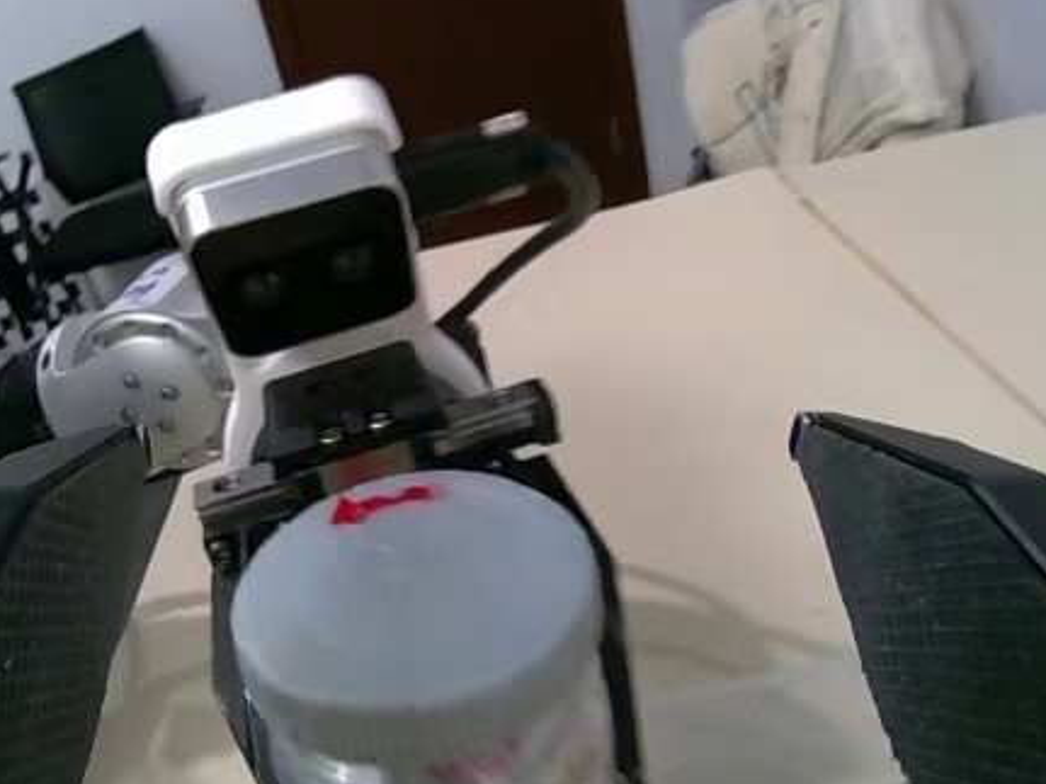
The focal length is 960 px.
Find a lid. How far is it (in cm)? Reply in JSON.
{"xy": [418, 612], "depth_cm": 11.1}
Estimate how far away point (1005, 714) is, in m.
0.069
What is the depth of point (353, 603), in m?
0.114
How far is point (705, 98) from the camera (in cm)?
134.6
